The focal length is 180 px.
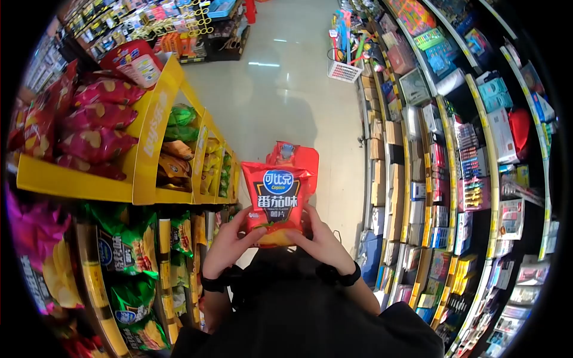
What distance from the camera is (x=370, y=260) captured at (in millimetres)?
1342

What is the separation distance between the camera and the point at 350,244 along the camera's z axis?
1.58 meters

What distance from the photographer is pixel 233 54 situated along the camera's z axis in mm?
1627

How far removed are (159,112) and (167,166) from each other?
18.4cm

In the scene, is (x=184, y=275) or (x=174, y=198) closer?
(x=174, y=198)

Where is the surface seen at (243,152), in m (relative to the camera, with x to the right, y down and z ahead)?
(-0.377, -0.203, 1.635)

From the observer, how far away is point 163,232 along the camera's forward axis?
367mm

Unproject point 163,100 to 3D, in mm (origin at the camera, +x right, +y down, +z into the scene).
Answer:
(-275, -170, 322)

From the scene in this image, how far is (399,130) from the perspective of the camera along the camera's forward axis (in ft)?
4.20

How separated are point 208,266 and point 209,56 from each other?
83.98 inches

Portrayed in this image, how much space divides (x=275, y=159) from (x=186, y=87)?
0.68m

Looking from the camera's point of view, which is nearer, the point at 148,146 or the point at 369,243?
the point at 148,146

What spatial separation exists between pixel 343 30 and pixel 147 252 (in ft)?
7.47

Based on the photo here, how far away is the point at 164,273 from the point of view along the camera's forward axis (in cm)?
35.1

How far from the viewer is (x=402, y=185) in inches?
47.60

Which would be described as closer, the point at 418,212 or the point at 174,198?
the point at 174,198

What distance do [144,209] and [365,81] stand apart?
2.14 metres

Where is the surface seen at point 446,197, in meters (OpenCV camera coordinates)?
(1.018, 0.141, 0.810)

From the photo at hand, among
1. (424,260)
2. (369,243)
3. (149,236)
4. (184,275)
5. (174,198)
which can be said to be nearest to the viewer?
(149,236)

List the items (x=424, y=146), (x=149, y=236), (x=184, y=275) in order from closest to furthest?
1. (x=149, y=236)
2. (x=184, y=275)
3. (x=424, y=146)

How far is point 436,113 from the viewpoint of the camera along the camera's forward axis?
863mm

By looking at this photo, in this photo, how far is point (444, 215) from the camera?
76.9cm

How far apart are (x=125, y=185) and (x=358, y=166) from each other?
5.757ft
